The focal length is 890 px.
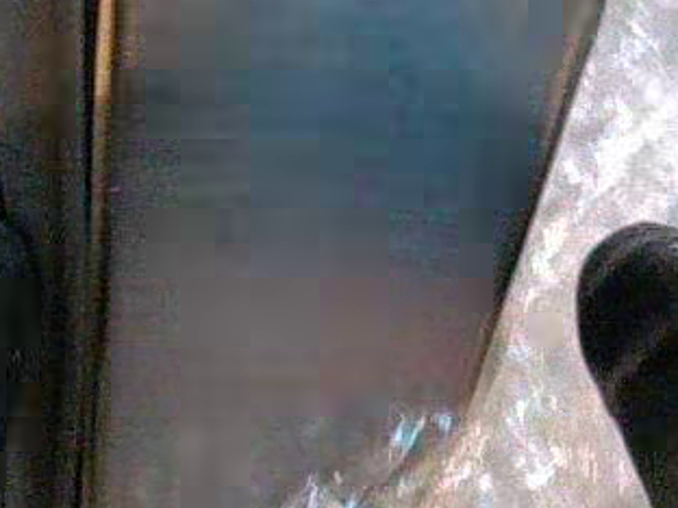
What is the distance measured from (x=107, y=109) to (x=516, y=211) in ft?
0.149

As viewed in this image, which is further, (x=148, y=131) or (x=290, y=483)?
(x=290, y=483)

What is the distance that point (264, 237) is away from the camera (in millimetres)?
94

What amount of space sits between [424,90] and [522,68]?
1.0 cm

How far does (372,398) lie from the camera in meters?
0.109

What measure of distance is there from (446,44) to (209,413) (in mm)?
51

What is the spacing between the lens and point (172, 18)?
81 millimetres

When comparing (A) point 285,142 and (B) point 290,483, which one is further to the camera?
(B) point 290,483

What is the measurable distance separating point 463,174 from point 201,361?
36 millimetres

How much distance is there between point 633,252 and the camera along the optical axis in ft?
0.315

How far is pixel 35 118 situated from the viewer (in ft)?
0.285

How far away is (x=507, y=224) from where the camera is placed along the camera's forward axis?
0.100m

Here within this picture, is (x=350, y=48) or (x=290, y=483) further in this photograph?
(x=290, y=483)

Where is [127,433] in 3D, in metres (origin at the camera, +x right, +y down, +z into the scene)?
(-0.026, 0.022, 0.106)

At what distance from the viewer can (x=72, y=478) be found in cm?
10.9

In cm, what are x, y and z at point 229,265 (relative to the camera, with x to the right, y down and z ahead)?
(-1.2, 0.1, 9.5)

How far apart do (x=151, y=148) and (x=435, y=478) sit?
0.061m

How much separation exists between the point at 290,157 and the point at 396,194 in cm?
1.3

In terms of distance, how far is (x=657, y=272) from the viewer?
0.302 feet

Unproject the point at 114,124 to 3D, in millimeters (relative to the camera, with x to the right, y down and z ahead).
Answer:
(-22, -13, 86)

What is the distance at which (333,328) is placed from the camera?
0.102m
